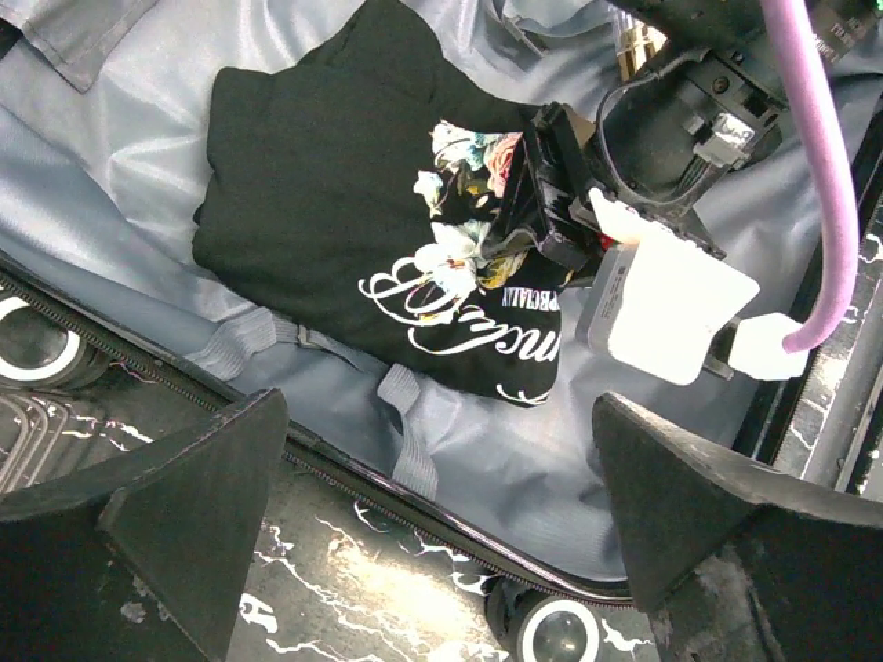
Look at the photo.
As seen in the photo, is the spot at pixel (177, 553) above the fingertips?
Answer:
no
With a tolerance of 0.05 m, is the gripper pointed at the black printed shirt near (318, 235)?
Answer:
no
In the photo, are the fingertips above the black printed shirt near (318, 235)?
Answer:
no
